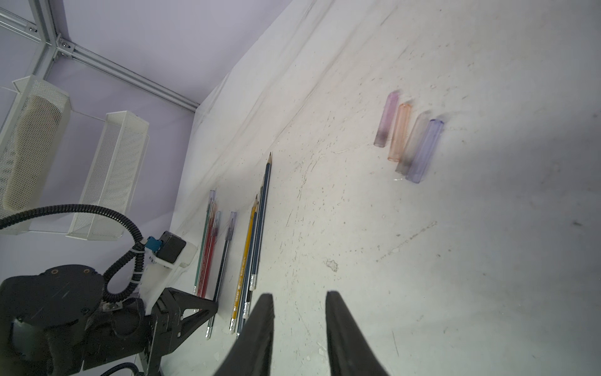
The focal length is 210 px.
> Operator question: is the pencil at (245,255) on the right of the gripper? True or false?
false
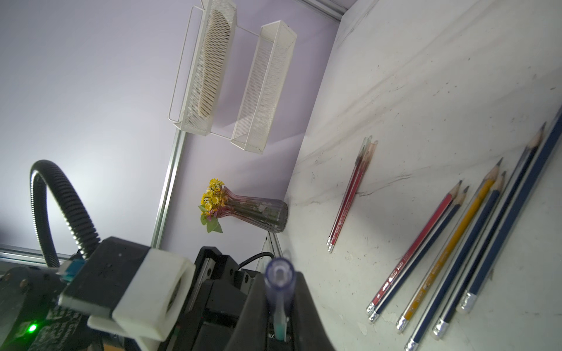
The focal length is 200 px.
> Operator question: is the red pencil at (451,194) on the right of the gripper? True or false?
true
